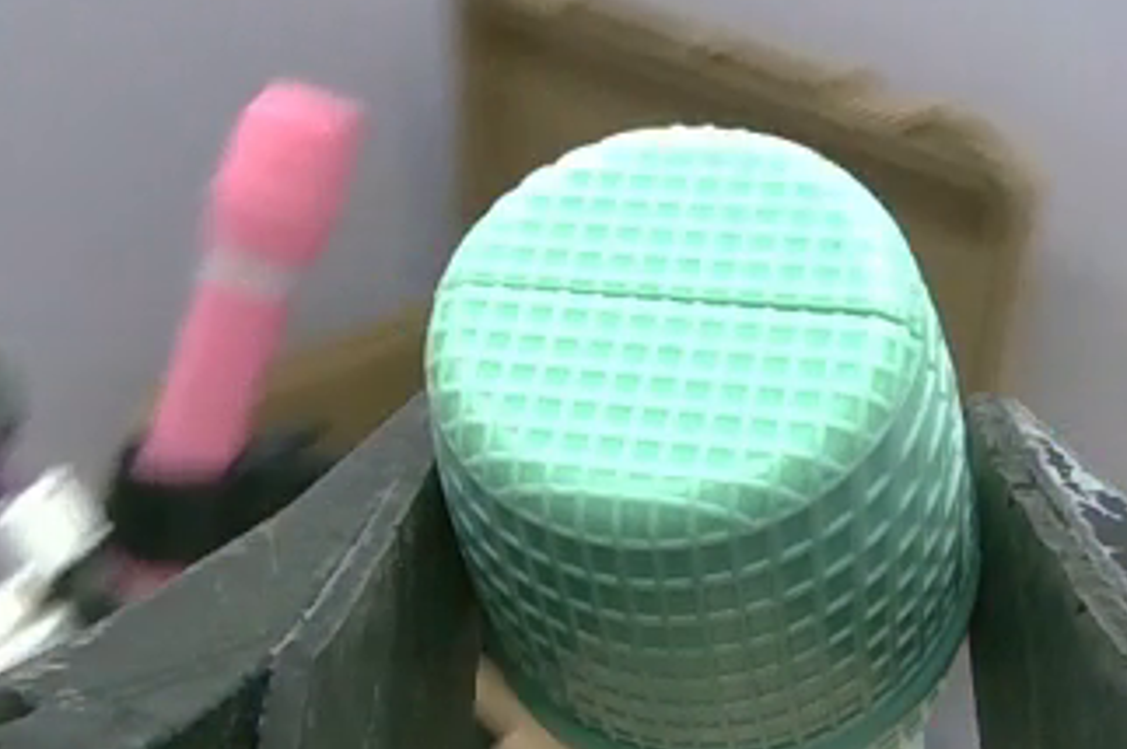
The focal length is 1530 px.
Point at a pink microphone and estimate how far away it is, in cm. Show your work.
Pixel: (295, 138)
Opposite edges: (182, 482), (313, 87)
Span in pixels = sqrt((313 - 182)^2 + (482 - 87)^2) = 416 px
Physical span: about 15.2 cm
Depth = focal length * physical span / span in pixels = 1530 * 15.2 / 416 = 55.9 cm
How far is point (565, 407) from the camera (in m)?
0.106
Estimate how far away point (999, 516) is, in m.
0.114
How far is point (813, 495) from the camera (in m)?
0.101
